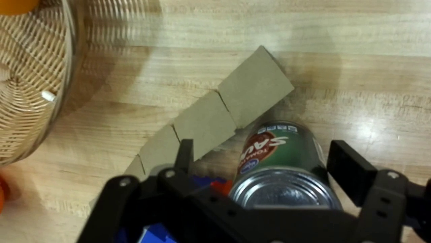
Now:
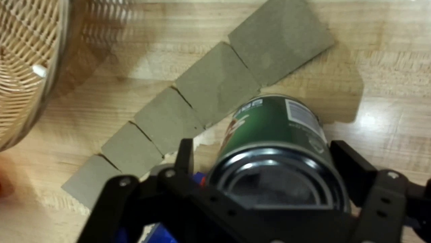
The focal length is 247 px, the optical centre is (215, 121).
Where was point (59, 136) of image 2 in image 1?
[61, 148]
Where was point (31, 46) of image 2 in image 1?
[41, 76]
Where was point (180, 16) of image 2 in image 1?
[160, 56]
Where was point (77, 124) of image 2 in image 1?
[77, 139]
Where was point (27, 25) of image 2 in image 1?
[39, 60]
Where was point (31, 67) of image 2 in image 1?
[41, 92]
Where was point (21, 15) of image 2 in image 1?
[34, 52]
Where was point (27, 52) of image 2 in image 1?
[38, 80]
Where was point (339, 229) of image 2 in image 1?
on the gripper
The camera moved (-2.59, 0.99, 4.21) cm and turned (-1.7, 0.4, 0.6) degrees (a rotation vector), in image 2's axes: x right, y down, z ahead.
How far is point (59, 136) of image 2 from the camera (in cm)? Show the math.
Same point in image 1: (61, 148)
Lens distortion: small
Without the rotation = (61, 148) rotated by (1.7, -0.4, -0.6) degrees = (59, 142)
Parallax in y = 142 − 136 = 6 px, too small to triangulate
Depth by eye ≈ 23.5 cm
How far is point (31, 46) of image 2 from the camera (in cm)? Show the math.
Same point in image 1: (41, 76)
Lens distortion: small
Without the rotation = (41, 76) rotated by (1.7, -0.4, -0.6) degrees = (37, 70)
Parallax in y = 70 − 46 = 24 px
Pixels from centre = 70 − 121 = -51 px
Depth = (focal length × move down − pixels from centre × move ahead) / parallax = (247 × 0.99 − (-51) × 4.21) / 24 = (244.53 − (-214.71)) / 24 = 459.24 / 24 = 19.1 cm
